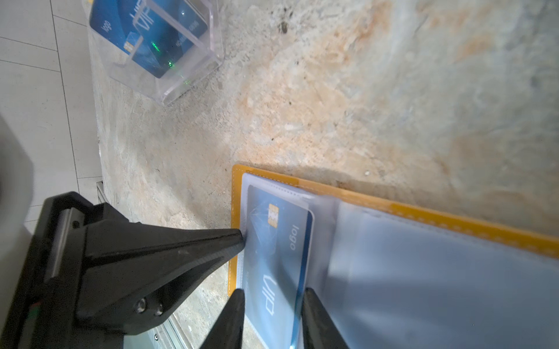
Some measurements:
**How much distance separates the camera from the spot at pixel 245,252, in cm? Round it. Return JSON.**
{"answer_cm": 13}

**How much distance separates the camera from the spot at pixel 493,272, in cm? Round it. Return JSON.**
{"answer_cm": 6}

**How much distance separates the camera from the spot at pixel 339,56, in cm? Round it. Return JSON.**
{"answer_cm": 9}

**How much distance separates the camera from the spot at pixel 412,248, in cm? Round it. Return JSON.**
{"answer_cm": 7}

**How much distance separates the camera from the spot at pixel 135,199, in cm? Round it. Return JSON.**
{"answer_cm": 33}

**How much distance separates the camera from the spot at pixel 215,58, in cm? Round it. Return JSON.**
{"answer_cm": 14}

